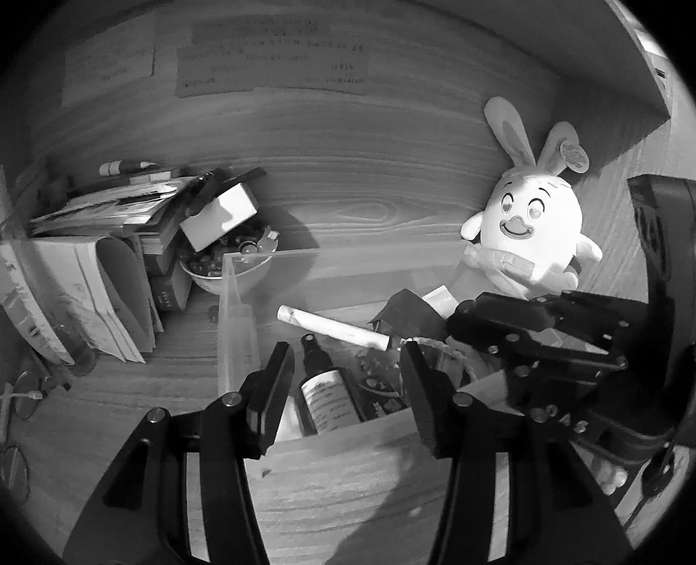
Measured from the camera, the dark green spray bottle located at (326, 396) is 15.8 centimetres away.
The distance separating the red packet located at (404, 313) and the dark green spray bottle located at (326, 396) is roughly 11.8 centimetres.
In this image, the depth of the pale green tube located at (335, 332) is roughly 23.8 centimetres.
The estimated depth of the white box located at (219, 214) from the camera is 21.9 centimetres.
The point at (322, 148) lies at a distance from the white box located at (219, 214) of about 13.7 centimetres.
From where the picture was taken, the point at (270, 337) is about 24.1 centimetres away.
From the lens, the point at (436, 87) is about 24.6 centimetres away.
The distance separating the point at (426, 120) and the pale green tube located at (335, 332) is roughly 26.7 centimetres.
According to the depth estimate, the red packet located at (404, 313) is 24.5 centimetres from the camera.
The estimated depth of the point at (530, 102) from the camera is 26.2 centimetres.
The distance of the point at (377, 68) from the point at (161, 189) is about 24.8 centimetres.
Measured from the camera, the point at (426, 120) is 27.4 centimetres away.
